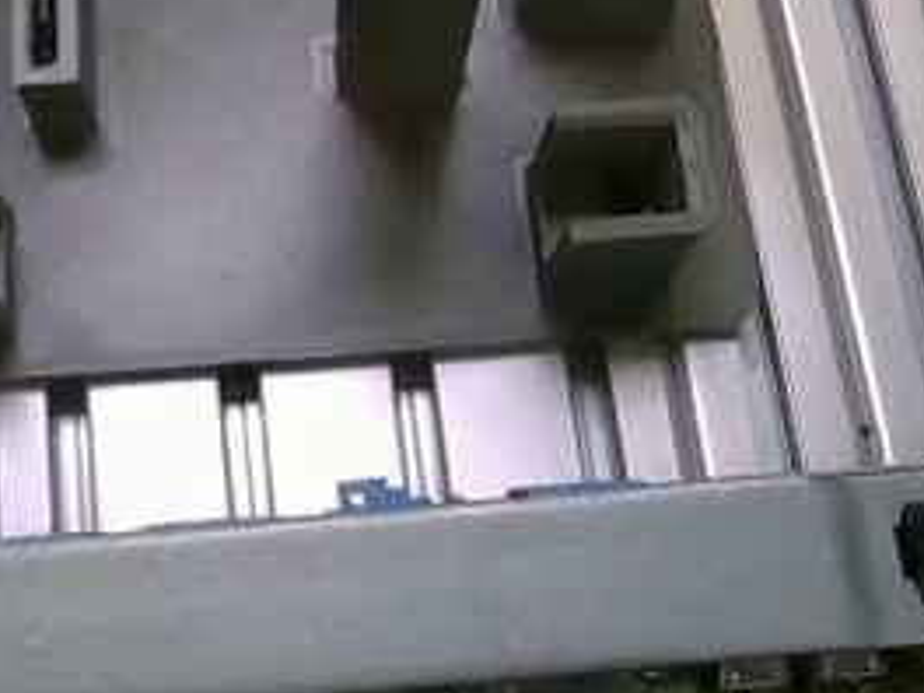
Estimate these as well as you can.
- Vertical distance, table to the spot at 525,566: 17 centimetres
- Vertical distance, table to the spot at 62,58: 3 centimetres
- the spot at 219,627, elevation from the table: 17 centimetres
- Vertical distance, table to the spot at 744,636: 17 centimetres
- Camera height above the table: 30 centimetres
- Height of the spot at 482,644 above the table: 17 centimetres
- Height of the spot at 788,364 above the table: 0 centimetres
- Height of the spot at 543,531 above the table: 17 centimetres
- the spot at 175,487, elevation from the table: 0 centimetres
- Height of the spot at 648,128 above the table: 4 centimetres
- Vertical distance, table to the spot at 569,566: 17 centimetres
